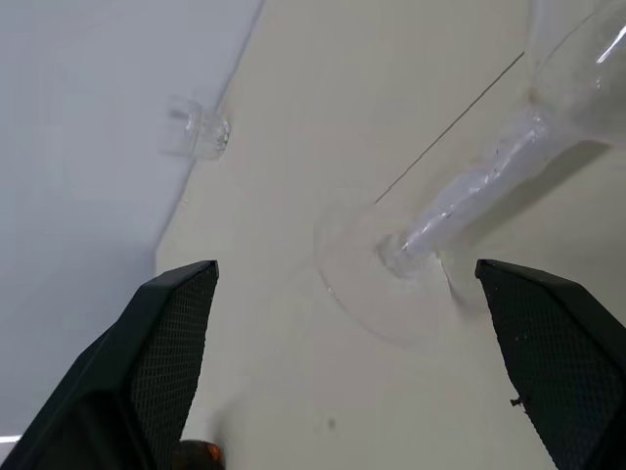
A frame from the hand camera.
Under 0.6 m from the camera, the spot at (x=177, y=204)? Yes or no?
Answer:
No
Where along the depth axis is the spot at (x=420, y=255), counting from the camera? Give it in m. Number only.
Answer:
0.207
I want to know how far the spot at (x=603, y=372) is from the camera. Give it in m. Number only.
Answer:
0.060
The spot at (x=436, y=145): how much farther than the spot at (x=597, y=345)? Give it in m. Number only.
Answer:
0.150
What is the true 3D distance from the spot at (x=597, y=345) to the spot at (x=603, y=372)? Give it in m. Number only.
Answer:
0.004
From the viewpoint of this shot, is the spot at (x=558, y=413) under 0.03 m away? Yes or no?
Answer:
No
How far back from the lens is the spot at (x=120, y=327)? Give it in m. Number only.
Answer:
0.064
